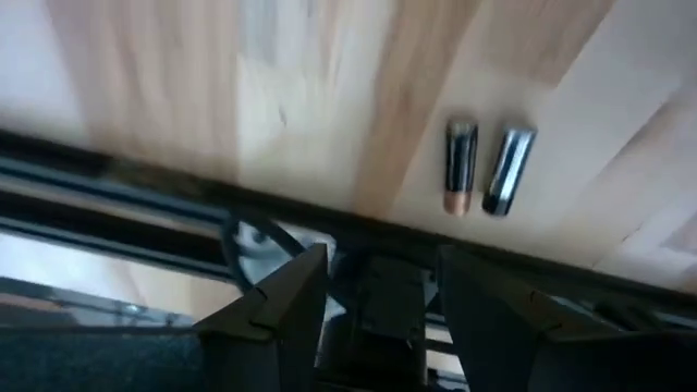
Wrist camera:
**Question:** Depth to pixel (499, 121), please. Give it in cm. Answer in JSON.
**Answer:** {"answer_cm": 15.4}

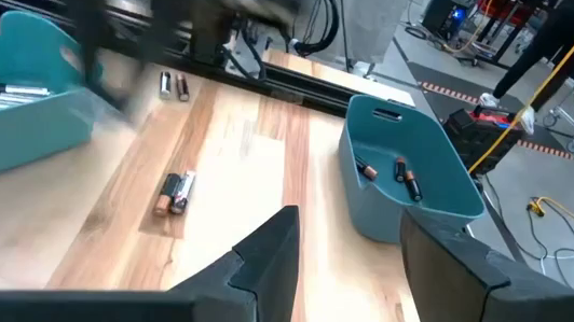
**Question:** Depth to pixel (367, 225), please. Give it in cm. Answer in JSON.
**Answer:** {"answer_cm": 38.0}

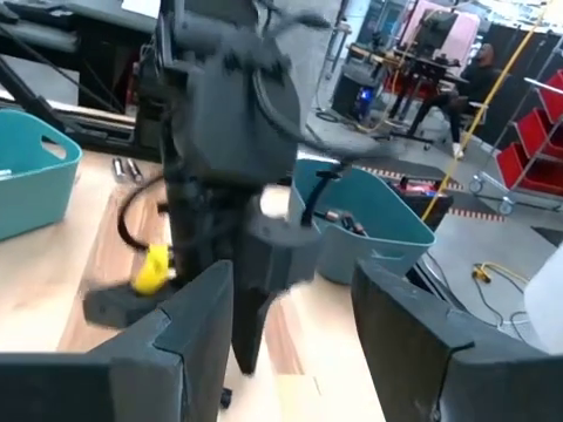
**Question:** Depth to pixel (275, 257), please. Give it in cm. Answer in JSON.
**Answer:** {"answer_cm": 23.1}

